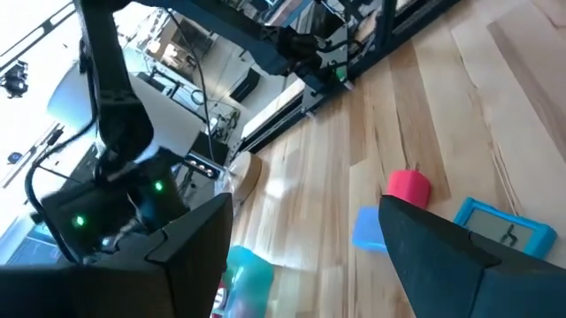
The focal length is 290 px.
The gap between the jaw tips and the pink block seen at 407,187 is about 8.4 in.
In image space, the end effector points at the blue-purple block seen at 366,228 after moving down.
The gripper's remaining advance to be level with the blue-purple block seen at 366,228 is 6.8 in.
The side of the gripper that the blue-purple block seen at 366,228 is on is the right.
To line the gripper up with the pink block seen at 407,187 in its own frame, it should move 4.5 in to the right and 2.7 in down.
